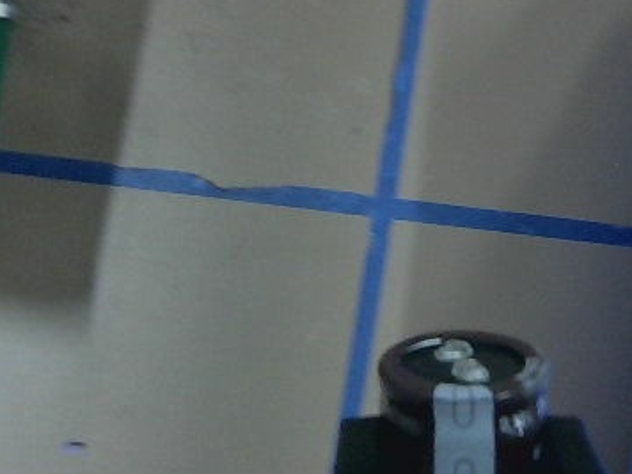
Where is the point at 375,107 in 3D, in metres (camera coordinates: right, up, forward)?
(0.026, 0.058, 0.363)

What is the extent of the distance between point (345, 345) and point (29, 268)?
0.15 metres

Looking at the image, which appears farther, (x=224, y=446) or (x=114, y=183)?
(x=224, y=446)

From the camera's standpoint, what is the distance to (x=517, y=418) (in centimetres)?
13.6

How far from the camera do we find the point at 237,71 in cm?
36.0

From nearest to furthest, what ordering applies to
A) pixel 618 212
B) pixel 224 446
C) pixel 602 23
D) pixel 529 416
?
1. pixel 529 416
2. pixel 602 23
3. pixel 618 212
4. pixel 224 446

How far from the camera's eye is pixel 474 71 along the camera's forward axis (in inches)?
14.09

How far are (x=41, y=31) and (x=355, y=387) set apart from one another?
0.21 m

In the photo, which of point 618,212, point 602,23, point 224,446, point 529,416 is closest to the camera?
point 529,416

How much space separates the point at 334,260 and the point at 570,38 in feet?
0.48

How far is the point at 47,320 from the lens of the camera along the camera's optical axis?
0.39 meters

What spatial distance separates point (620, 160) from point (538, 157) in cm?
3.9

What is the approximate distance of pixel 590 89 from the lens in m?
0.36

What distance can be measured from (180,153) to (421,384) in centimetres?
24.9

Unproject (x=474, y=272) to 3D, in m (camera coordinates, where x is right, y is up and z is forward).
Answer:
(0.074, -0.017, 0.383)

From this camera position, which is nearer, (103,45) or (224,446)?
(103,45)

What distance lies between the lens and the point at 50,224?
0.38 metres

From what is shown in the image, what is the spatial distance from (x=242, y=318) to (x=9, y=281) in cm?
10.4

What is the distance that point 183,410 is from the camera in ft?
1.32

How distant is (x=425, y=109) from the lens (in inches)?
14.29

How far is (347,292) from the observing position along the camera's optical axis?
386 mm

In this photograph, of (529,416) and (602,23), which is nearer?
(529,416)

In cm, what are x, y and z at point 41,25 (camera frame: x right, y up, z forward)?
(-11.6, 9.0, 35.5)
